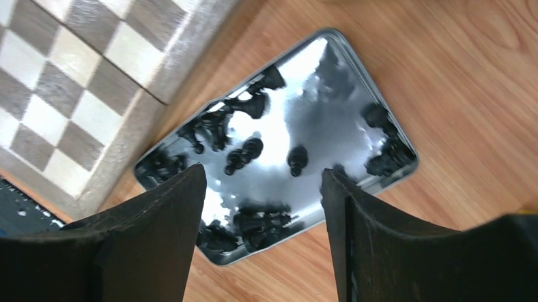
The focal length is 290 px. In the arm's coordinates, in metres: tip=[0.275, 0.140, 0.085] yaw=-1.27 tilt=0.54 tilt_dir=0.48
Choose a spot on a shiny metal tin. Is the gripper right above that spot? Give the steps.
Shiny metal tin: at (312, 118)
Going straight down, the gripper lands at: (277, 129)
Gap right in the image ≈ 0.025 m
Gap up in the image ≈ 0.009 m
Image right, in the arm's axes = (cos(yaw), sin(yaw)) = (cos(-1.27), sin(-1.27)) = (0.296, -0.955)
Image up, in the arm's axes = (-sin(yaw), cos(yaw)) = (0.955, 0.296)
Move = gap right × image right + gap up × image up = 0.025 × (0.296, -0.955) + 0.009 × (0.955, 0.296) = (0.016, -0.021) m
New position = tip + move = (0.275, 0.140) + (0.016, -0.021) = (0.291, 0.119) m
Distance to move = √(0.016² + (-0.021)²) = 0.026 m
Lined up (within 0.02 m)? 0.026 ≥ 0.02, so no
